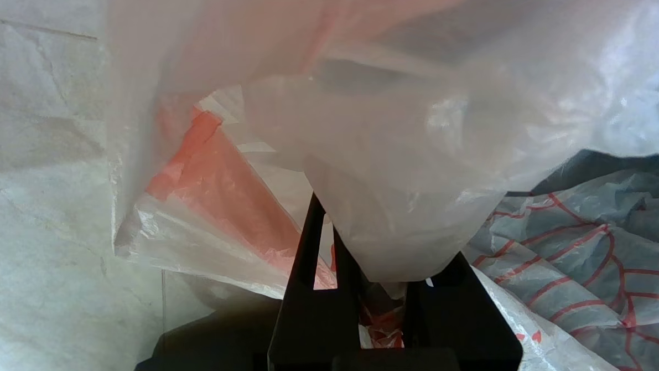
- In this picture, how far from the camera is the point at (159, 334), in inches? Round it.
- approximately 21 inches
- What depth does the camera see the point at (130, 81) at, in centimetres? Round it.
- approximately 31 centimetres
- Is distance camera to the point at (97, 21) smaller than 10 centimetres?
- nope
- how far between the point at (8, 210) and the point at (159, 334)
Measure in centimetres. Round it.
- approximately 27 centimetres
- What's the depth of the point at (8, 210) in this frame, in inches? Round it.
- approximately 15 inches
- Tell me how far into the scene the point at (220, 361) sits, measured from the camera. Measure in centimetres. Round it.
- approximately 46 centimetres
